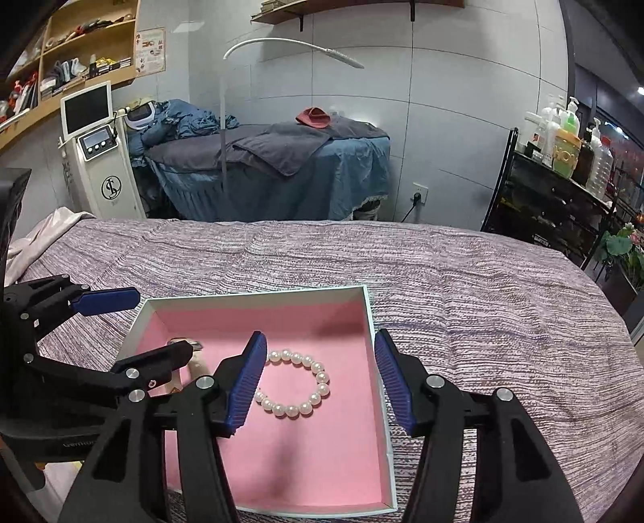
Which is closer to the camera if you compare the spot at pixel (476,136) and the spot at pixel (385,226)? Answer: spot at pixel (385,226)
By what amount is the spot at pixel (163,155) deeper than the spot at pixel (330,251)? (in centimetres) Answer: 89
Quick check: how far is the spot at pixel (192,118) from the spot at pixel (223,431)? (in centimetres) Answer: 189
